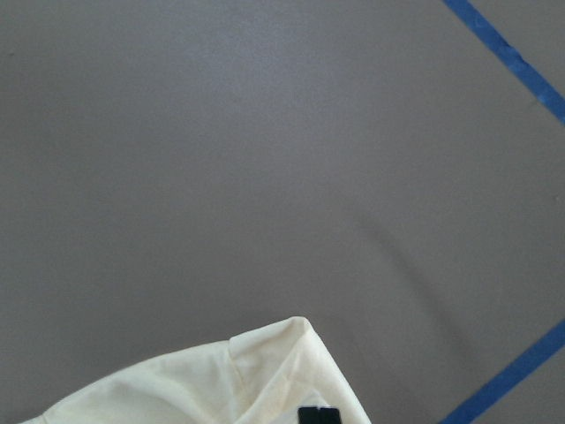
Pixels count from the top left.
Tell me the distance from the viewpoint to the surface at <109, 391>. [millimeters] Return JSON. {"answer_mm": 221}
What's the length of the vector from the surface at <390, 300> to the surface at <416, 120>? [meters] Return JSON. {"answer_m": 0.098}
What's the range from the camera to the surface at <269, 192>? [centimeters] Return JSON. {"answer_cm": 22.6}
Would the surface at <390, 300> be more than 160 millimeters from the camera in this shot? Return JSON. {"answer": true}
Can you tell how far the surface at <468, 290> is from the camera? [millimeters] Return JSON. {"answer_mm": 211}
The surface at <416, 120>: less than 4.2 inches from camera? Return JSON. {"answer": false}
